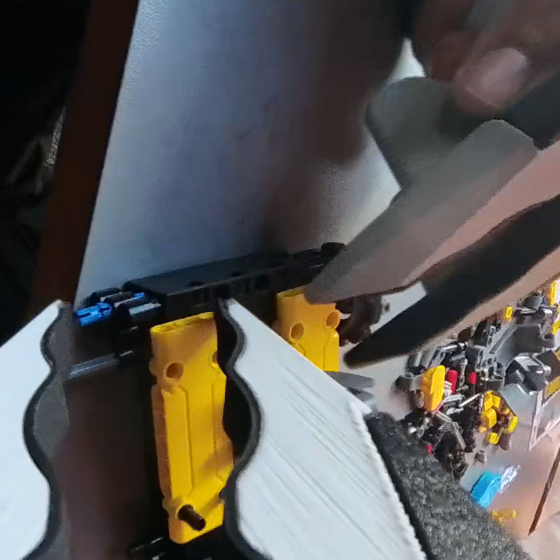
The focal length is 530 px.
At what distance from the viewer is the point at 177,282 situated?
0.16m

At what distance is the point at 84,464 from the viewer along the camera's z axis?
0.16 m

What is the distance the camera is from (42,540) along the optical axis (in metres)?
0.06

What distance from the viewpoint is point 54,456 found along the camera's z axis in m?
0.15

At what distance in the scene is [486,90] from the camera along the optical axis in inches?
6.50
